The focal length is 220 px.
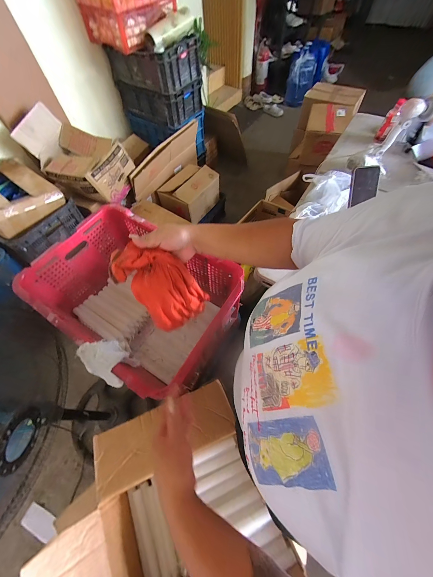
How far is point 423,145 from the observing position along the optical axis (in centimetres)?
92.8

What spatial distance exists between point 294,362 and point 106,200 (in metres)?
1.377

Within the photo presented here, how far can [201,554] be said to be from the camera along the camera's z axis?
0.255m

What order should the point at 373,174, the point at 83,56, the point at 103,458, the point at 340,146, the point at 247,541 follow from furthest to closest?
the point at 83,56 > the point at 340,146 > the point at 373,174 > the point at 103,458 > the point at 247,541

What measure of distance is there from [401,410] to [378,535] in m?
0.089

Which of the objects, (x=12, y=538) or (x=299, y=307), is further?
(x=12, y=538)

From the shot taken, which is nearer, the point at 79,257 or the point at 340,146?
the point at 79,257

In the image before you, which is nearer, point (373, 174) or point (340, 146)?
point (373, 174)

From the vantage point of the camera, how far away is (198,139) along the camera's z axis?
66.64 inches

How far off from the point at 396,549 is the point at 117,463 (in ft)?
1.960

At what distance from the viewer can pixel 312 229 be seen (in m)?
0.327

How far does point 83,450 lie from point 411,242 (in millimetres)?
1576

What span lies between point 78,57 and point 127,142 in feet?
1.817

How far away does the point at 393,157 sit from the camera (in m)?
0.925

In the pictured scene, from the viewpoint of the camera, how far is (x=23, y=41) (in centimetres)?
112.3

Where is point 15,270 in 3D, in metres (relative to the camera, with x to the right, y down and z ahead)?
(-1.003, -0.091, 1.103)

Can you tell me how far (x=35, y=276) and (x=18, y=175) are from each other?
37.71 inches

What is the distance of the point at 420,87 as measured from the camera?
2.432ft

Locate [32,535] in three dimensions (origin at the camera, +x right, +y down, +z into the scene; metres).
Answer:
(-0.848, 1.137, 1.036)

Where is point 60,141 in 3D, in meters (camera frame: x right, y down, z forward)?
(-0.939, -0.890, 1.324)

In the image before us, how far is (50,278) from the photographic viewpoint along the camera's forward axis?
0.650m

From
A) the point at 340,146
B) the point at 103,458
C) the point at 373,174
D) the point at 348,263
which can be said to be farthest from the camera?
the point at 340,146

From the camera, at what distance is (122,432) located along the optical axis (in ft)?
1.918
